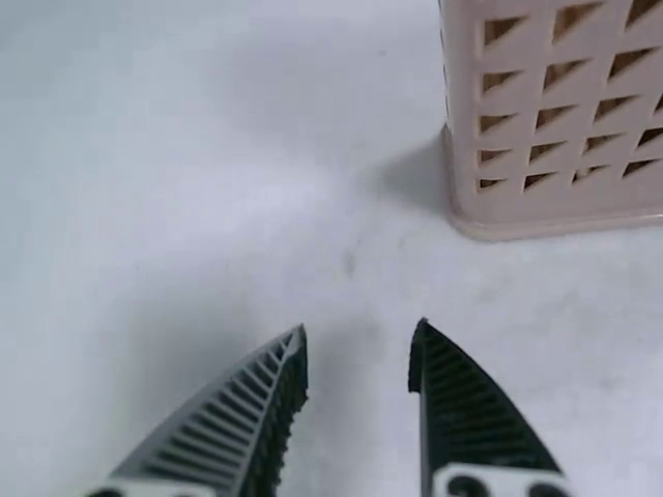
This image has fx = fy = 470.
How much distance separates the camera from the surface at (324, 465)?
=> Roughly 18.5 cm
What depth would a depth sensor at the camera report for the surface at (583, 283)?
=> Roughly 18.6 cm
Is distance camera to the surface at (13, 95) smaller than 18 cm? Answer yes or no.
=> No
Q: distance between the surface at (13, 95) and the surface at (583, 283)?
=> Roughly 43.5 cm
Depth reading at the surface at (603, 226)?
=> Roughly 19.1 cm
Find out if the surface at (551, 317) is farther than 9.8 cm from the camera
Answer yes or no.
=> Yes
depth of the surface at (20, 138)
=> Roughly 35.4 cm
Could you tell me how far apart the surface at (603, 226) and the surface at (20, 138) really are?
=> Roughly 38.9 cm
